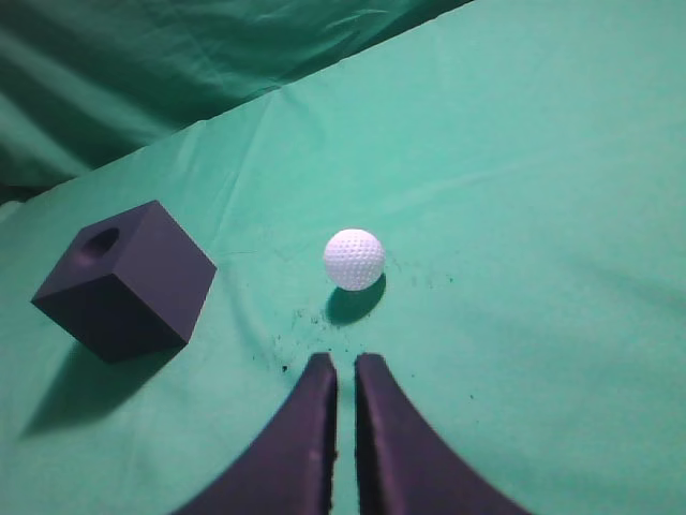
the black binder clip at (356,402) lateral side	no black binder clip visible
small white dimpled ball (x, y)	(353,259)
